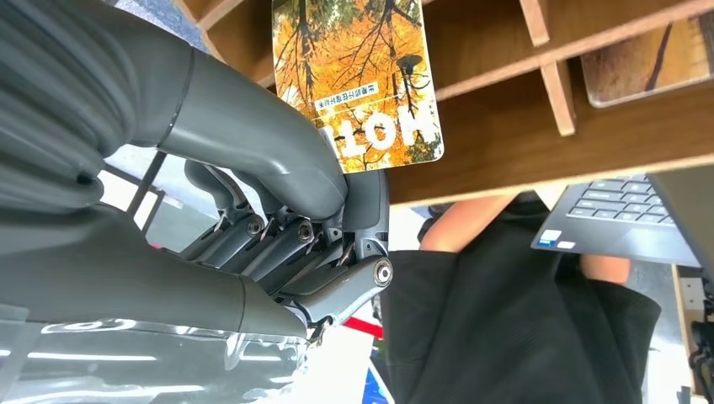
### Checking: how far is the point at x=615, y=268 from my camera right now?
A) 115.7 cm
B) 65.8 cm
B

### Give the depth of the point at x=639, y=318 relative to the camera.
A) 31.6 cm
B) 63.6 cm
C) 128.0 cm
B

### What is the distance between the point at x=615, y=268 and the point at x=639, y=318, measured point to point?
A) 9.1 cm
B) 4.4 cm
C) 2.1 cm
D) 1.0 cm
A

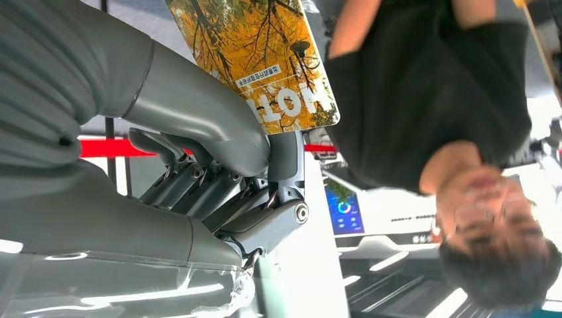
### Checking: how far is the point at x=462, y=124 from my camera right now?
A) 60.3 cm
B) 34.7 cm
A

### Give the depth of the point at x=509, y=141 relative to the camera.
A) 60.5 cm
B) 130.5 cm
A

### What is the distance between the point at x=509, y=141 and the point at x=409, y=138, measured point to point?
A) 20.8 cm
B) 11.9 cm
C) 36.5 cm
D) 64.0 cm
A

